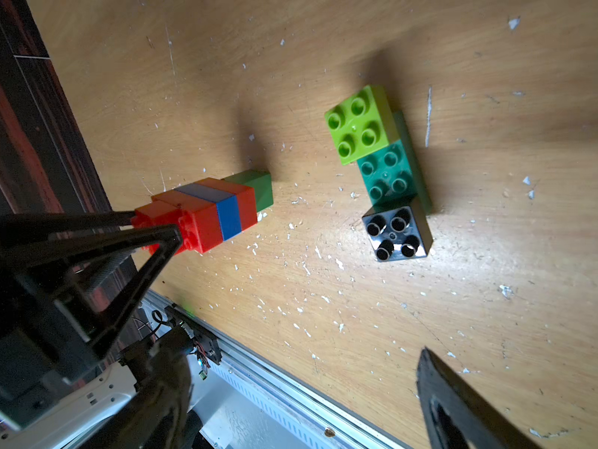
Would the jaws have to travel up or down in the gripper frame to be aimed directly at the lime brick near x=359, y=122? Up.
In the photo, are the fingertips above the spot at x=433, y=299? No.
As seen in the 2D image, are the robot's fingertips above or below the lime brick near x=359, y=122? Below.
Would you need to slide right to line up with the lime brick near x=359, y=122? Yes.
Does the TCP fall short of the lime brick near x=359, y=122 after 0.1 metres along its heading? No.
